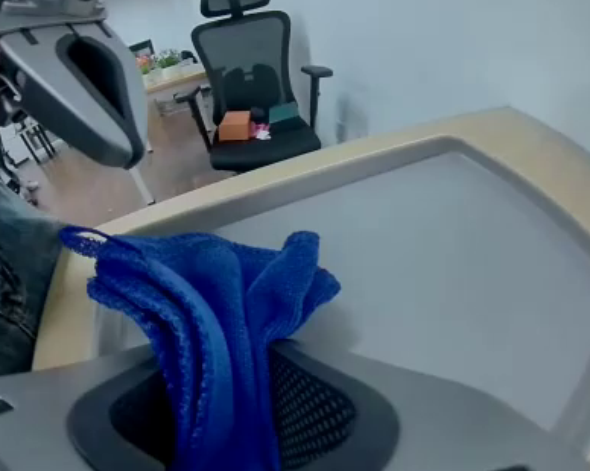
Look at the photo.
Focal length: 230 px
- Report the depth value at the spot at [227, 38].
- 36.6 inches
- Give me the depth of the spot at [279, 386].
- 3.6 inches
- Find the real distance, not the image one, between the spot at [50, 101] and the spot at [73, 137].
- 0.9 inches
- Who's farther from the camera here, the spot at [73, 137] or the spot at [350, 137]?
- The spot at [350, 137]
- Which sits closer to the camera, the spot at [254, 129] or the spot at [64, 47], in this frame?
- The spot at [64, 47]
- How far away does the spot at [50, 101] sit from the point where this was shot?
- 2.4 inches
